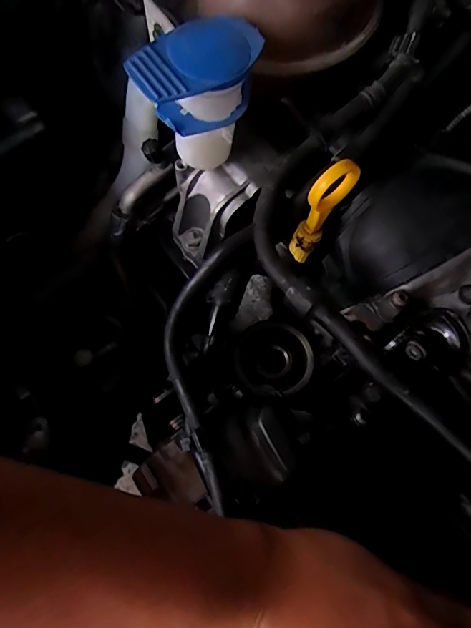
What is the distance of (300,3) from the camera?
1.065 feet

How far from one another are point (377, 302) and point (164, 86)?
20.8 centimetres

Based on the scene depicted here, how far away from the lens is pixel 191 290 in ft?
1.185

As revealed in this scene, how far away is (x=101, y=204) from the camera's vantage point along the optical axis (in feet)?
1.696

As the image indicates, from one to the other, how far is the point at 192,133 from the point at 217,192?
0.089 m

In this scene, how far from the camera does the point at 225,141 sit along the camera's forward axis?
360 millimetres

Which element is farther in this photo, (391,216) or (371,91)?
(371,91)

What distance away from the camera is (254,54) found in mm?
306

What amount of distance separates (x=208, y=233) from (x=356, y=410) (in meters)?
0.227

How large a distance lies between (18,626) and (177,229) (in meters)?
0.372

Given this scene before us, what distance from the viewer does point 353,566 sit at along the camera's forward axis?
22.4 cm

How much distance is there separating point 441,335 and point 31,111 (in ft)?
1.246

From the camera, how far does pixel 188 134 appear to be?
12.75 inches

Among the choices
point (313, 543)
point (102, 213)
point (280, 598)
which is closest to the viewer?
point (280, 598)

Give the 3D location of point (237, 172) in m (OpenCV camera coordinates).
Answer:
(0.002, -0.127, 0.398)

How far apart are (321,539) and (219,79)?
294 mm

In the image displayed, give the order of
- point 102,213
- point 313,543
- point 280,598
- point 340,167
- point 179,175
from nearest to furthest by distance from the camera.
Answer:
point 280,598 < point 313,543 < point 340,167 < point 179,175 < point 102,213

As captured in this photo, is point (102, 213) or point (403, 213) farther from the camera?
point (102, 213)

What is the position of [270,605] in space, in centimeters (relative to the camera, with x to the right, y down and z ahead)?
(1.7, 13.9, 21.2)

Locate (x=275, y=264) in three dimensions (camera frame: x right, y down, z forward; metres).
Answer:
(0.029, -0.036, 0.317)

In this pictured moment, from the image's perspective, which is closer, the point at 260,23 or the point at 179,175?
the point at 260,23

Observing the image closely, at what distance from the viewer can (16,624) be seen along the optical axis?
150mm

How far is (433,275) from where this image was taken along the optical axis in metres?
0.294
